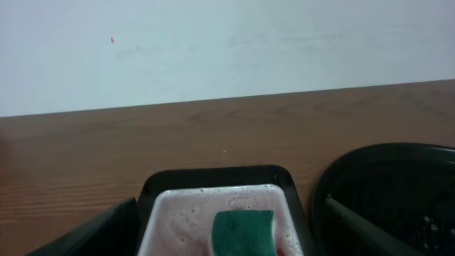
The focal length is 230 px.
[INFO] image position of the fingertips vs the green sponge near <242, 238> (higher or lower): Higher
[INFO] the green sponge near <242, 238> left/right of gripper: Right
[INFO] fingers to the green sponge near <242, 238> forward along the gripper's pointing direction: 8.6 cm
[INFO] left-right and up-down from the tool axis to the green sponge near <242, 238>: Right 1.4 cm, then down 12.6 cm
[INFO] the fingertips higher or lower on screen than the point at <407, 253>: Higher
